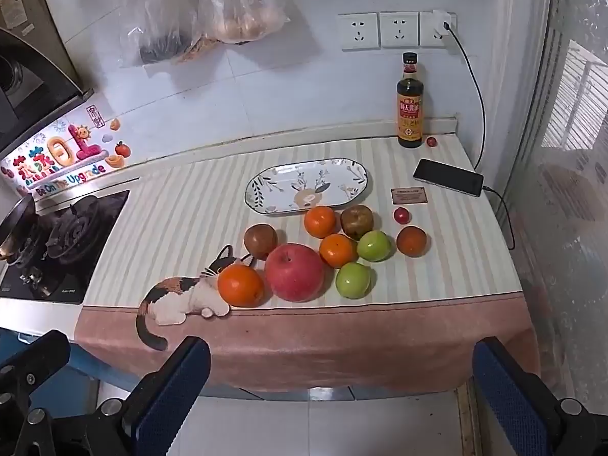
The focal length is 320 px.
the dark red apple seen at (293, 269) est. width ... 3.9 in.
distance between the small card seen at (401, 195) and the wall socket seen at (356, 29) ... 15.0 in.
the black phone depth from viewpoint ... 26.2 in.
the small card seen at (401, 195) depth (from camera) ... 25.8 in.
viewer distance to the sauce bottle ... 24.6 in.
